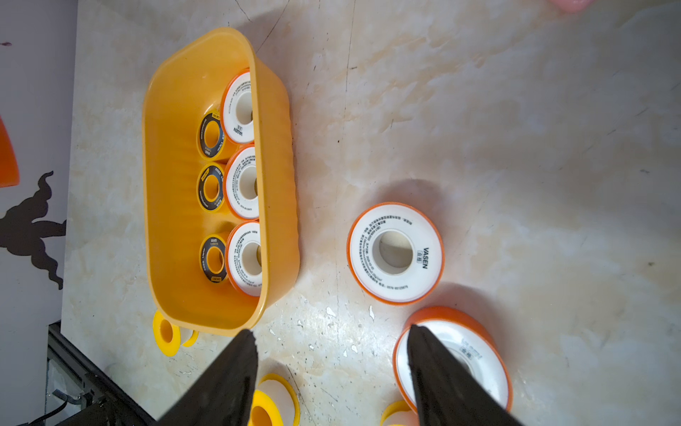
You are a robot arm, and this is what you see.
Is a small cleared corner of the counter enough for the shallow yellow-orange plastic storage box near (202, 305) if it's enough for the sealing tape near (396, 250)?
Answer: no
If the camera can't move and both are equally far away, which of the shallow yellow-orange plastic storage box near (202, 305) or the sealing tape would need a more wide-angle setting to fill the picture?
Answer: the shallow yellow-orange plastic storage box
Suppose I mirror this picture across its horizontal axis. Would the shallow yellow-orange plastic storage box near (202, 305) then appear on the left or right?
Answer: left
